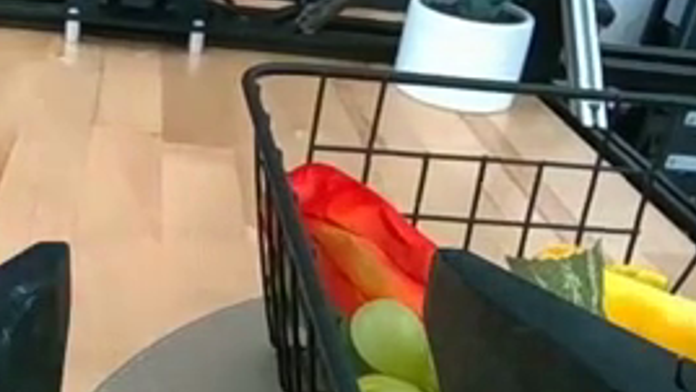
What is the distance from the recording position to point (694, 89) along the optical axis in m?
0.99

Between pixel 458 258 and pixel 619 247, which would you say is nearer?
pixel 458 258

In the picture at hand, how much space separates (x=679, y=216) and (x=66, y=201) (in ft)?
1.48

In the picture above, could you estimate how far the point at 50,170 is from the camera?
557 millimetres

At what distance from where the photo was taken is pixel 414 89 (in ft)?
2.71

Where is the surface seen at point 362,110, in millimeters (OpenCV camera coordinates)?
(9, -76, 753)

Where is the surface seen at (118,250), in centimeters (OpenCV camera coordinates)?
(-13.6, 3.3, 48.5)

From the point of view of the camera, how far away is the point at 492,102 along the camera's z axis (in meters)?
0.81

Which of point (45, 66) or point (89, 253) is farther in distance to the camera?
point (45, 66)

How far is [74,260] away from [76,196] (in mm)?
78

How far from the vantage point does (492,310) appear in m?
0.09

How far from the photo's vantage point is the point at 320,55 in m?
0.88

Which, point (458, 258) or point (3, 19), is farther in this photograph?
point (3, 19)

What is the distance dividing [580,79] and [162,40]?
408 millimetres

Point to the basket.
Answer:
(315,343)

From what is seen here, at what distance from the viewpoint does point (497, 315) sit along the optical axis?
91 mm

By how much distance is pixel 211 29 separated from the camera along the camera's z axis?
0.85 metres

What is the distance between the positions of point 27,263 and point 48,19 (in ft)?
2.66
